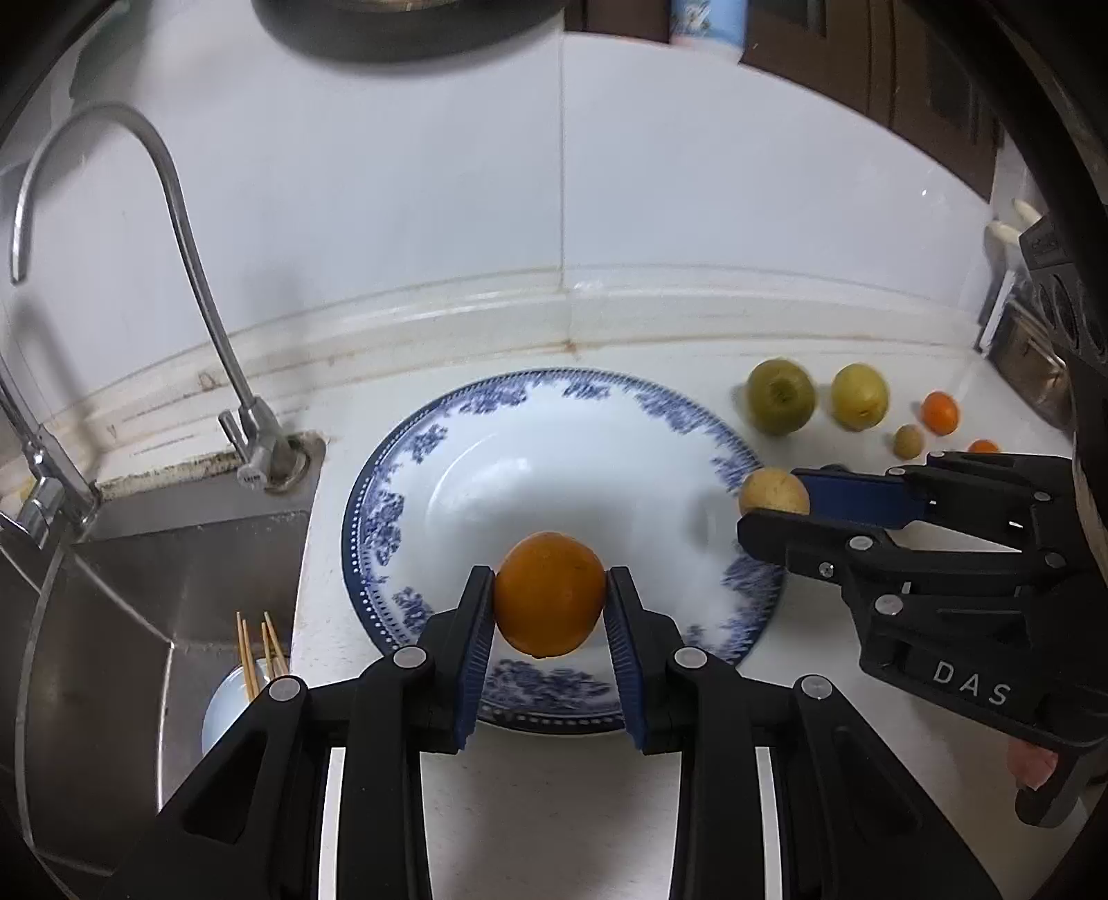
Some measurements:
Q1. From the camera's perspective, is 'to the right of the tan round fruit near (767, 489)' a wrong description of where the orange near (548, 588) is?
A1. yes

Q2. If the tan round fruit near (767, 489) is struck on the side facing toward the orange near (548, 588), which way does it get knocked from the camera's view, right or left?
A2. right

